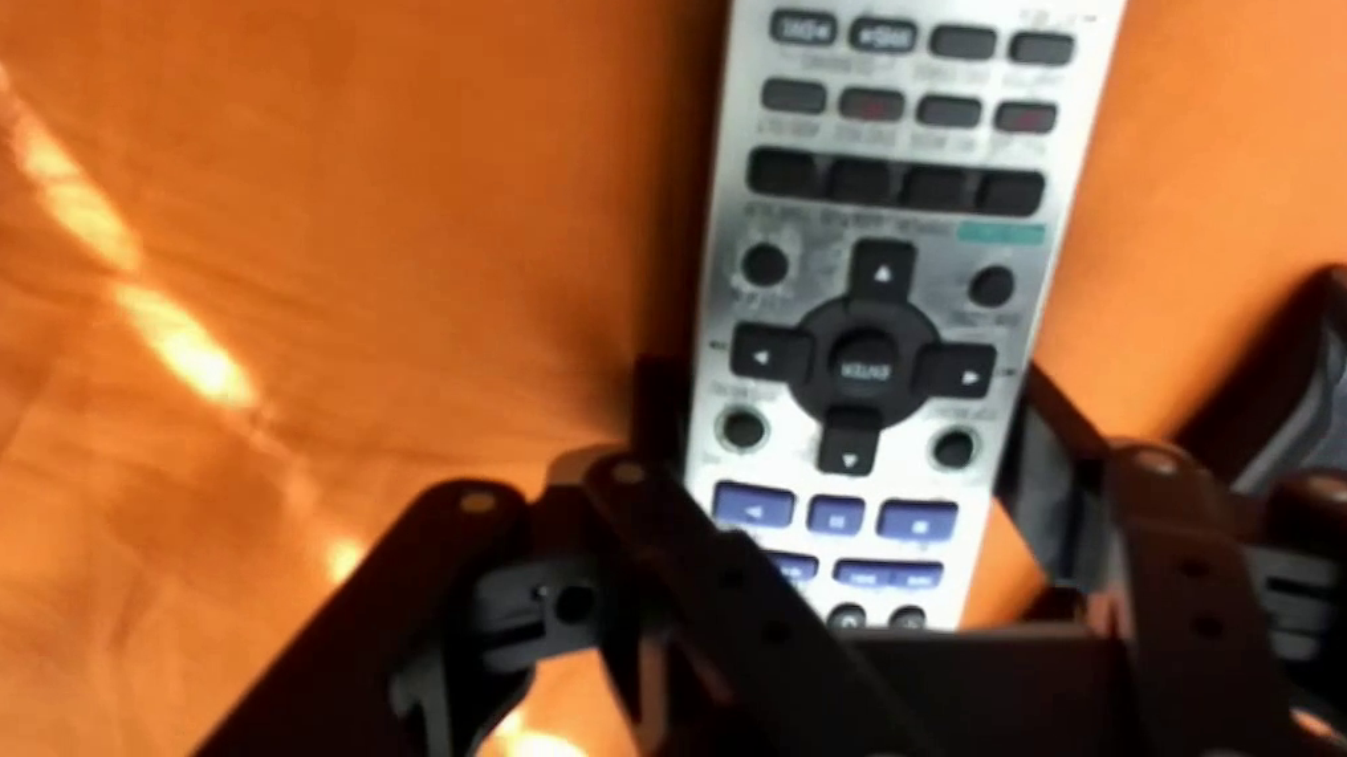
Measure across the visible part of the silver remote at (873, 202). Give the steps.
Real size ≈ 4.8 cm
Edges: (710, 183), (1066, 226)
Size in the image = √((1066 − 710)² + (226 − 183)²) = 359 px
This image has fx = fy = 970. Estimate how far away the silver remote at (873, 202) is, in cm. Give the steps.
Depth = focal length × real size / size in the image = 970 × 4.8 / 359 = 13.0 cm
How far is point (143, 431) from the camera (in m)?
0.167
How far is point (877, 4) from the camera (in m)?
0.122
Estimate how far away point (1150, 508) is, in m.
0.115
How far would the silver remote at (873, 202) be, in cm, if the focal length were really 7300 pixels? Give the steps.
Depth = focal length × real size / size in the image = 7300 × 4.8 / 359 = 97.6 cm
